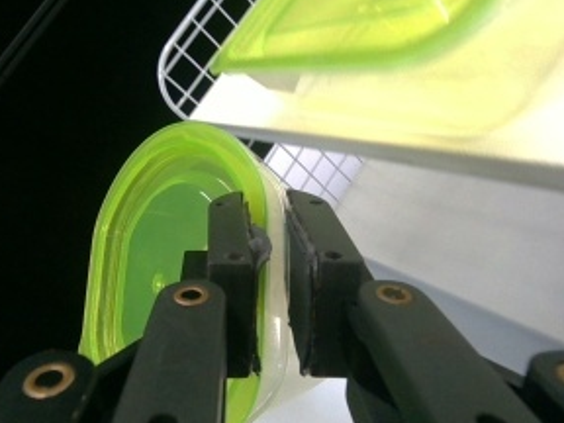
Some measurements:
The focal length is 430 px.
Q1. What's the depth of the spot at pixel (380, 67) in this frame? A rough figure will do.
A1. 12 cm

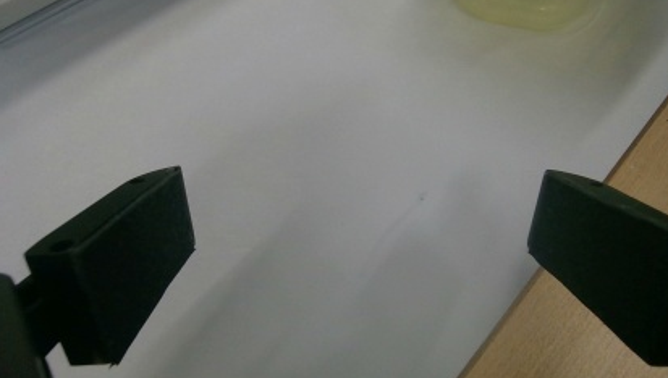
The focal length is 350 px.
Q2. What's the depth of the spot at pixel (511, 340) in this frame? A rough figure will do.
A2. 11 cm

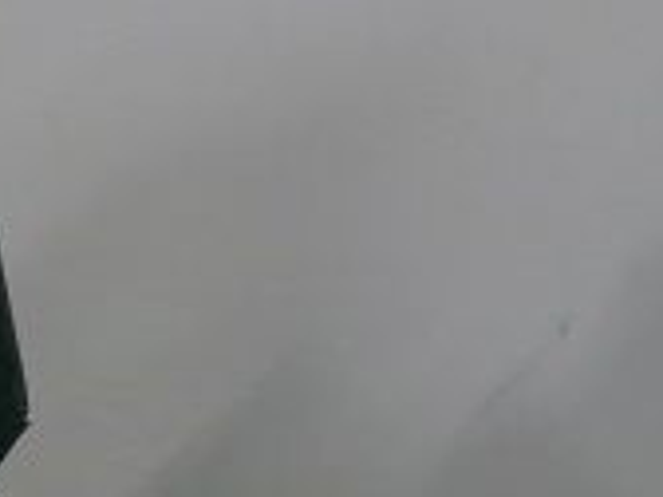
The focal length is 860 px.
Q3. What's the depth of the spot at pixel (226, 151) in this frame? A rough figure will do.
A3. 15 cm

